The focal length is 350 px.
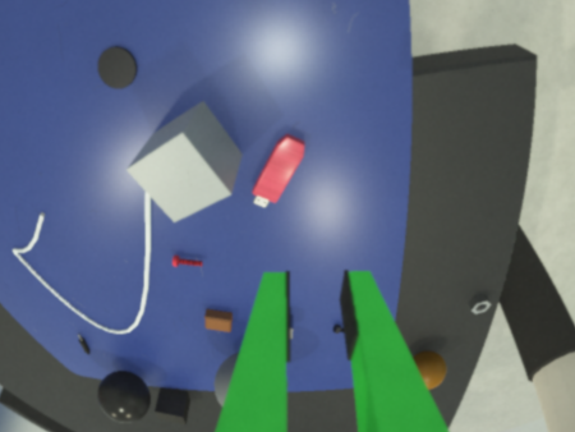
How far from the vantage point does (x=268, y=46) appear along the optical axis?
144 mm

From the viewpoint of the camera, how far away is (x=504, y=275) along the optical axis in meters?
0.244

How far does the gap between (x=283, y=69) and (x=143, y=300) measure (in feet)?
0.699

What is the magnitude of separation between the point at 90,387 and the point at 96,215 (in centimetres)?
41.4

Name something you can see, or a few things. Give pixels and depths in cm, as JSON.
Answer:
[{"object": "ball", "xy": [431, 367], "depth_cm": 29.0}, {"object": "nut", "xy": [479, 303], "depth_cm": 25.3}, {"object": "bolt", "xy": [185, 261], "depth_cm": 23.0}, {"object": "cube", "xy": [188, 164], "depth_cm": 14.4}, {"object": "coin", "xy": [116, 67], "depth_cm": 14.8}, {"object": "plug", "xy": [277, 169], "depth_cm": 17.9}]

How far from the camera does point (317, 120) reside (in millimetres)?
167

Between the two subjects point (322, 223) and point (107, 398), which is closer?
point (322, 223)

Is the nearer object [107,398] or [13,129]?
[13,129]

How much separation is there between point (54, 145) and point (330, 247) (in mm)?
186

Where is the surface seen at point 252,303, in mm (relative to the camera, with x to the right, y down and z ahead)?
(-27, 68, 265)

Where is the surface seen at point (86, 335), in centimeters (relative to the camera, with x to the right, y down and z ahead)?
(-22.0, 13.3, 32.8)

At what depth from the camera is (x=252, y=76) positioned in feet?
0.504

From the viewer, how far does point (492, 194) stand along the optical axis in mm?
194

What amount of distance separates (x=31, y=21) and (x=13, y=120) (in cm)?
6.8

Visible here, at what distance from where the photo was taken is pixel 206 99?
161mm

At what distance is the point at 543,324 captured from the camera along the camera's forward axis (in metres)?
0.354

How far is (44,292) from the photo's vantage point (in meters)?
0.282
